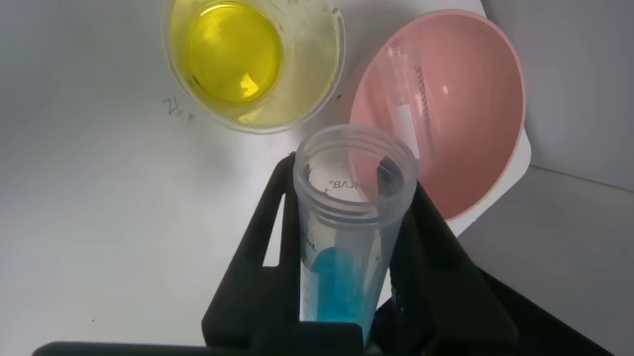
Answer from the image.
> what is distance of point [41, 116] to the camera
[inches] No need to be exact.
8 in
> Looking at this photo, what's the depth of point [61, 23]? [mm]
194 mm
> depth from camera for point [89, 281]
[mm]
242 mm
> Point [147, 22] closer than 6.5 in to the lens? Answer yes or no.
No
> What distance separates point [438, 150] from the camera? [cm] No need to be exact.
29 cm
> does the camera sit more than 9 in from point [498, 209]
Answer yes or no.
Yes
